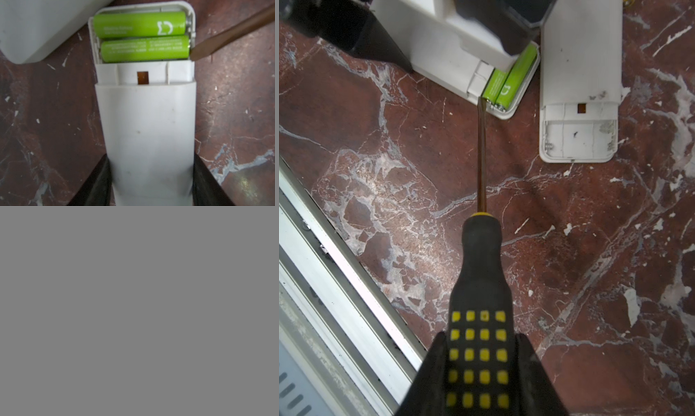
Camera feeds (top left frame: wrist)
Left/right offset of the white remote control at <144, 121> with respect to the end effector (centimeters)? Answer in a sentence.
The TCP must translate sideways to align with the white remote control at <144, 121>, by 0.4 centimeters left.

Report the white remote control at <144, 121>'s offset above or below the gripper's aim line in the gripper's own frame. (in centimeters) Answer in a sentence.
To line the gripper up with the white remote control at <144, 121> in its own frame, it must move 3.9 centimeters up.

